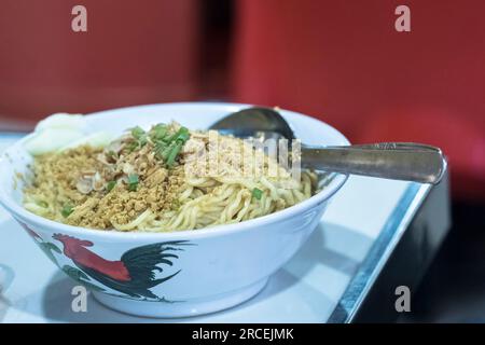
Between the bowl base at (180, 306) and the metal spoon at (340, 154), the distance is 4in.
By my estimate, the bowl base is 19in from the camera.
The z-distance from the camera to the metal spoon is 20in.
In camera coordinates, point (68, 147) has a depth of 23in.
